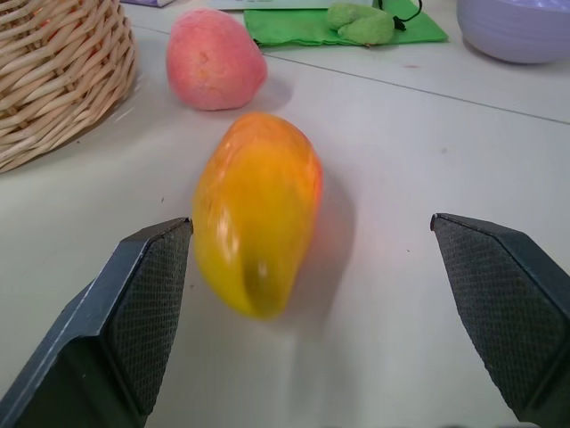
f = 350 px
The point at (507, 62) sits 0.33 m from the camera.
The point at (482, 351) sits 0.08 m from the camera.
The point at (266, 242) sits 0.14 m from the camera.
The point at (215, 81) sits 0.24 m from the camera.
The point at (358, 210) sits 0.20 m from the camera.
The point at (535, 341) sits 0.06 m from the camera.
